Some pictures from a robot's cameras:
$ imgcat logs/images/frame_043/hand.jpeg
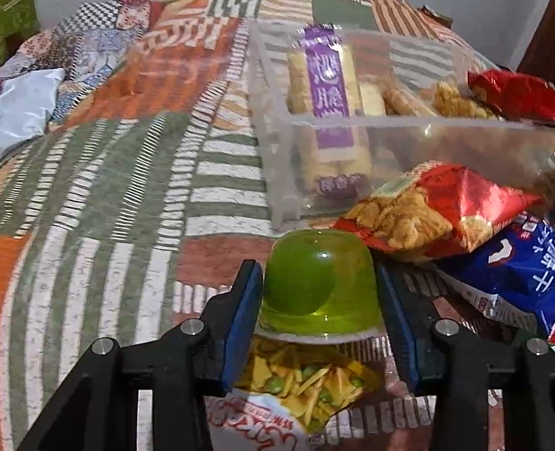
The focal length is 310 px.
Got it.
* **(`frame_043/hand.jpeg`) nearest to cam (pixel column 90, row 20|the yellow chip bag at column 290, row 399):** the yellow chip bag at column 290, row 399
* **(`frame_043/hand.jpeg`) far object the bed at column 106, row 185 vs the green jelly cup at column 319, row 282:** the bed
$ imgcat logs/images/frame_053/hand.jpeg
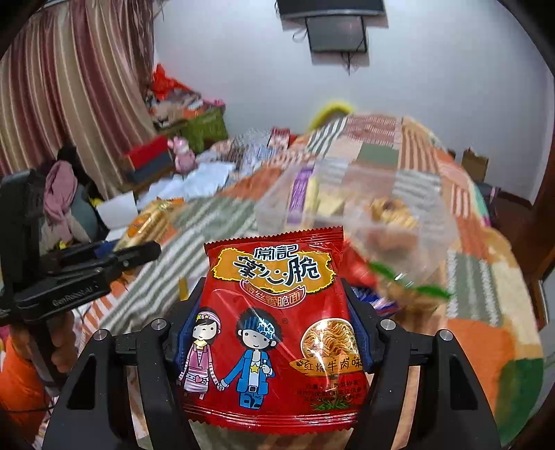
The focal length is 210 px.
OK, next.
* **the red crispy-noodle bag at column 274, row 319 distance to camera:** 9 cm
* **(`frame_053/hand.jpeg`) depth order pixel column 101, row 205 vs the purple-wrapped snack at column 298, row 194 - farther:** pixel column 101, row 205
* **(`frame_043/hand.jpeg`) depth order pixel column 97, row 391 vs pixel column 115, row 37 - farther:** pixel column 115, row 37
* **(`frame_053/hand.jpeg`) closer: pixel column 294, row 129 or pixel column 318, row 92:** pixel column 318, row 92
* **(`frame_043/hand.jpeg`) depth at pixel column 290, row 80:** 19 cm
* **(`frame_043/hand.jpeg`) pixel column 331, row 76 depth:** 18 cm
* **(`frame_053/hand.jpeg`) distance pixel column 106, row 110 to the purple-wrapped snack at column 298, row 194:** 180 cm
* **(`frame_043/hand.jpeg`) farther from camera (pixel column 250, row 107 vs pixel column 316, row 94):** pixel column 250, row 107
